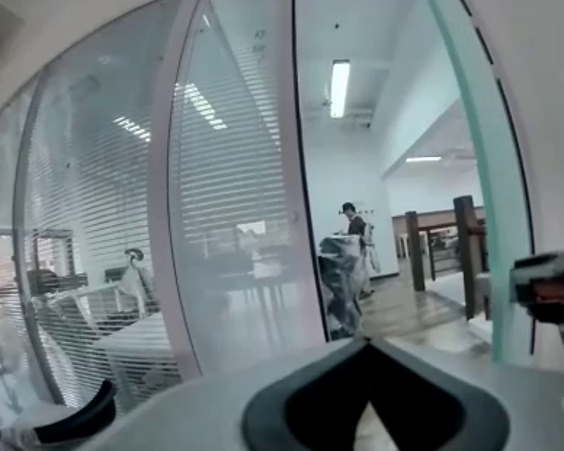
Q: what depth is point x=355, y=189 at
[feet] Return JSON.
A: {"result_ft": 12.5}
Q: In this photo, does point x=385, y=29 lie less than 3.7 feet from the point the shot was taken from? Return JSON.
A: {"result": false}
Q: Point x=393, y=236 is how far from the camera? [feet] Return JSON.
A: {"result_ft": 11.9}
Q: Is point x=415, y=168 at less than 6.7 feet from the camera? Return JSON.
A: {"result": false}
